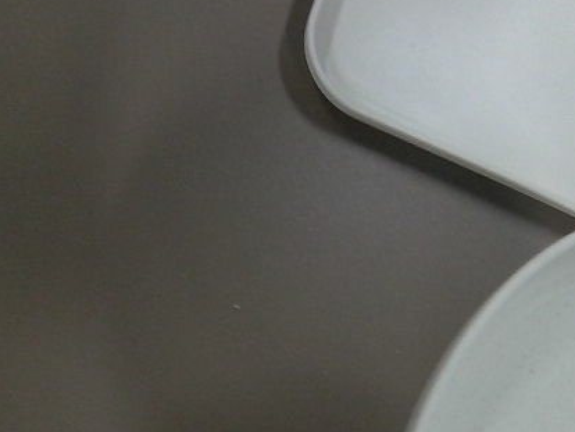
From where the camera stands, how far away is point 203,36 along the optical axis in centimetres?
27.8

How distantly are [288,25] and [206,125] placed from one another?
6.1 centimetres

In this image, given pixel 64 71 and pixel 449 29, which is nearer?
pixel 64 71

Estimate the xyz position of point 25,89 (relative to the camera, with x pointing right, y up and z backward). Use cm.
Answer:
(-9.7, 4.7, -25.1)

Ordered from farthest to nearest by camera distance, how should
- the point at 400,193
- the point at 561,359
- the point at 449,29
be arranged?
the point at 449,29
the point at 400,193
the point at 561,359

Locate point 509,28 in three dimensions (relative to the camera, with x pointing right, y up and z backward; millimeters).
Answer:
(114, 96, -333)

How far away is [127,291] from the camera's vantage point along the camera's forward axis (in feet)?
0.819

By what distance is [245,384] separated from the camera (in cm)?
25.8

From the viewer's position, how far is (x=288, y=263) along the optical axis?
272 mm

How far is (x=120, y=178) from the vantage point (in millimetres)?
256

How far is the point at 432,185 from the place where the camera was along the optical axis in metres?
0.302

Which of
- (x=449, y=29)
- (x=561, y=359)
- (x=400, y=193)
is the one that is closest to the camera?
(x=561, y=359)

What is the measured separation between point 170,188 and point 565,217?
0.201 meters

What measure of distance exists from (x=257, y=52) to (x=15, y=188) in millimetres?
113

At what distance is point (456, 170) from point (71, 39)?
0.177 metres

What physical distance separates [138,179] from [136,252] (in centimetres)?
2.8

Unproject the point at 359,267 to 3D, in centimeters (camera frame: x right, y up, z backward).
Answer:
(3.2, -2.3, -28.3)

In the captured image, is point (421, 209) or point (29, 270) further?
point (421, 209)

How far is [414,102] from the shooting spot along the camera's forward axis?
1.003ft

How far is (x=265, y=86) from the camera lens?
0.283 meters

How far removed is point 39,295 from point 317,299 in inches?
4.27

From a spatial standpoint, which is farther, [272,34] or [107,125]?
[272,34]

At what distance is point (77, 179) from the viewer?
251 mm
